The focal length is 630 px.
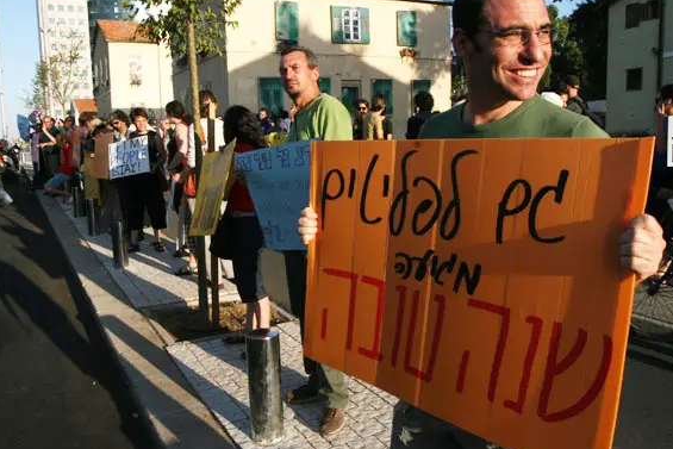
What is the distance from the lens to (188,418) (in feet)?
12.0

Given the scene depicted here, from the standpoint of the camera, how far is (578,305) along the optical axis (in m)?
1.55

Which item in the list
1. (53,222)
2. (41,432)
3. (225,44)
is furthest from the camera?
(225,44)

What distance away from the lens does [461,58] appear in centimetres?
190

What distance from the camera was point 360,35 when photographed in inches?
1128

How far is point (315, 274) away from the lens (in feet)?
7.58

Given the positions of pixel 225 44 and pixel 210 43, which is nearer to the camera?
pixel 210 43

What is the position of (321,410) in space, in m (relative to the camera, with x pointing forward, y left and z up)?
(3.72, 0.09, -1.10)

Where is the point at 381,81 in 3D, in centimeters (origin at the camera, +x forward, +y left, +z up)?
(2924, -207, 657)

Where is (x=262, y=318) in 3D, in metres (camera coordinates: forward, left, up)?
(4.29, 0.50, -0.64)

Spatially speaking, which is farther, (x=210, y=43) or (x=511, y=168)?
(x=210, y=43)

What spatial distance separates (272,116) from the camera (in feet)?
77.6

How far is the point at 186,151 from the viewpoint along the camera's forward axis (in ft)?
24.3

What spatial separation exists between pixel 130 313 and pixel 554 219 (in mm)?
4906

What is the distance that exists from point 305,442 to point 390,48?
2780 cm

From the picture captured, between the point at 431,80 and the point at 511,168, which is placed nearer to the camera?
the point at 511,168

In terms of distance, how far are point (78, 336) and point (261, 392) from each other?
295 centimetres

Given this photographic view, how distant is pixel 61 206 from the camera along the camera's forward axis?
576 inches

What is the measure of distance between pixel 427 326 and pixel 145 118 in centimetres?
750

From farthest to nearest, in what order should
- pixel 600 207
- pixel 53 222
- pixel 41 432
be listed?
pixel 53 222 > pixel 41 432 > pixel 600 207

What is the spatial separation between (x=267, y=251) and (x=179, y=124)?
2149mm

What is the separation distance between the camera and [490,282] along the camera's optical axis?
1.74 meters

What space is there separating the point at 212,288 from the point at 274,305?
1066 mm
